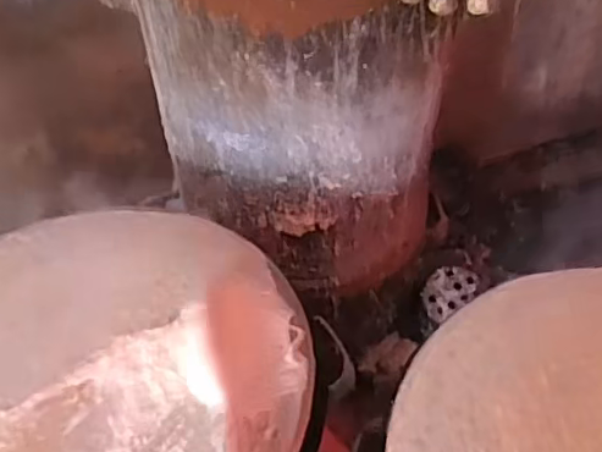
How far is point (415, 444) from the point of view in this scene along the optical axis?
0.524 m

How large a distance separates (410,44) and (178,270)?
0.319 metres

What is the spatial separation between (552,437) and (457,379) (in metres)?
0.086

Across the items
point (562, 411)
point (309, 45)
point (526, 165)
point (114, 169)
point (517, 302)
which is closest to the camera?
point (562, 411)

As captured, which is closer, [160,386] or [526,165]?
[160,386]

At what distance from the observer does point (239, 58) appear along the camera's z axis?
673mm

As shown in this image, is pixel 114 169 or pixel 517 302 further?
pixel 114 169

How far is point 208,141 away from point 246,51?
0.158m

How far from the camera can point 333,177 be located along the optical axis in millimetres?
802

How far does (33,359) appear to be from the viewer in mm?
587

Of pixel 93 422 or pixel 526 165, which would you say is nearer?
pixel 93 422

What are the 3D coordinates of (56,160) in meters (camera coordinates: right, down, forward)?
(-0.438, -0.119, 1.293)

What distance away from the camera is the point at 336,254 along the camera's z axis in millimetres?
920

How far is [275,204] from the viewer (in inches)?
33.02

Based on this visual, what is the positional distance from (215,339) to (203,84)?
11.36 inches

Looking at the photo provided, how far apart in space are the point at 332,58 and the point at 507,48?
0.969m

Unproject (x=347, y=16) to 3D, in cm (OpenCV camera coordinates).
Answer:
(4.5, -19.1, 62.7)

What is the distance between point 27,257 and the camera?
2.193 ft

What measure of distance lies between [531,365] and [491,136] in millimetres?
1212

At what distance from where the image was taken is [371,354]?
1193 mm

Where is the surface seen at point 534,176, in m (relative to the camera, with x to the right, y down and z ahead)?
(0.625, -0.131, 1.785)

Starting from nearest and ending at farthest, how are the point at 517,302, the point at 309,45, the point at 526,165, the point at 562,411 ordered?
the point at 562,411
the point at 517,302
the point at 309,45
the point at 526,165

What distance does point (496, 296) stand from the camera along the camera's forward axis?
59.2cm
